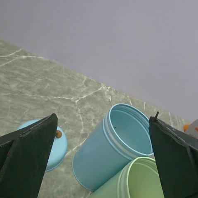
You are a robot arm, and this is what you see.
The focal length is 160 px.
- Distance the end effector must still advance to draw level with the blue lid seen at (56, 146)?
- 0.051 meters or so.
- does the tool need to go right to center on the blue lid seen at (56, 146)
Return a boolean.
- False
